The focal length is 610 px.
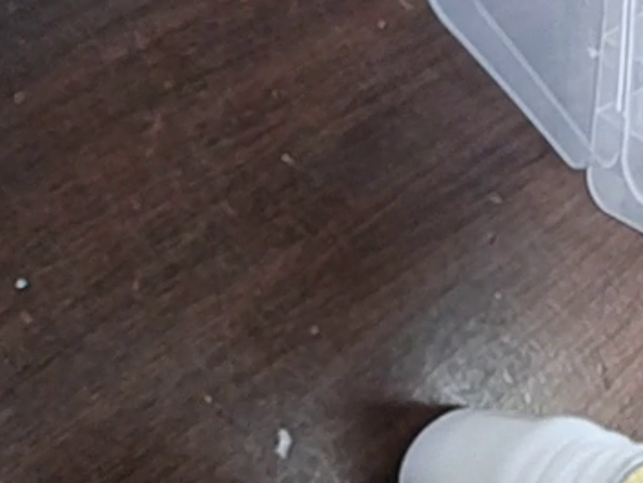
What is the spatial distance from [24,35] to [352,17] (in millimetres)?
65

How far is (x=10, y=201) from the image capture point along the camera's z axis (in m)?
0.093

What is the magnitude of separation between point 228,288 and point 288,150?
0.091 ft

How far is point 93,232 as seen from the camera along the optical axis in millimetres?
97

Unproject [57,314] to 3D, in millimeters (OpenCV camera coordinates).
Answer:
(-43, 11, 93)

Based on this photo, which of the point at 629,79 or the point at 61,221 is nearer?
the point at 61,221

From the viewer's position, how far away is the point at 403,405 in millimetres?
110

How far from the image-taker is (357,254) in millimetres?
112

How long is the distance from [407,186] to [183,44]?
1.99 inches

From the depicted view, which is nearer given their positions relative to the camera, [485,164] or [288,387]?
[288,387]

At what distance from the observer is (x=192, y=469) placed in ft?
0.313

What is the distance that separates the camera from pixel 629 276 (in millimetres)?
135

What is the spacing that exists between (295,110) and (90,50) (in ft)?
0.131

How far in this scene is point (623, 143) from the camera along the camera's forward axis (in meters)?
0.125

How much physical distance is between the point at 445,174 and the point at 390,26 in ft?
0.111

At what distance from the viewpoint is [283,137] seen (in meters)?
0.111

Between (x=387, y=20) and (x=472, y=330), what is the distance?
67 mm

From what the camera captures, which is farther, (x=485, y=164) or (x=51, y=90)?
(x=485, y=164)

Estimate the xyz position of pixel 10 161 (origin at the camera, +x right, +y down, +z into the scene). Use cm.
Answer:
(-5.2, -1.4, 9.4)

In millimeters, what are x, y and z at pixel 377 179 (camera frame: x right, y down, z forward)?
(11, -12, 117)

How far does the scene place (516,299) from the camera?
0.401ft
